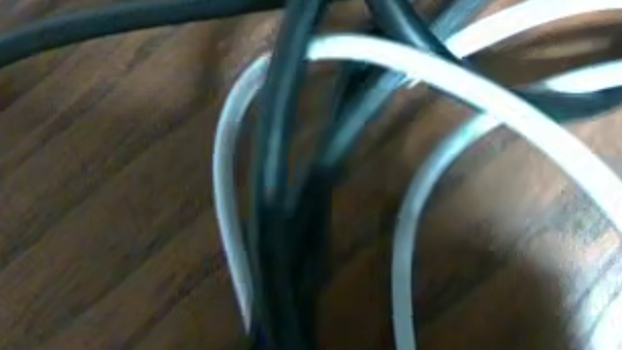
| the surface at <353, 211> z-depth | 11 cm |
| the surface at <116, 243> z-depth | 11 cm |
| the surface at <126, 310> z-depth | 11 cm |
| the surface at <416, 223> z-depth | 10 cm |
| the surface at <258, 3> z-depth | 11 cm |
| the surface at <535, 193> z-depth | 10 cm |
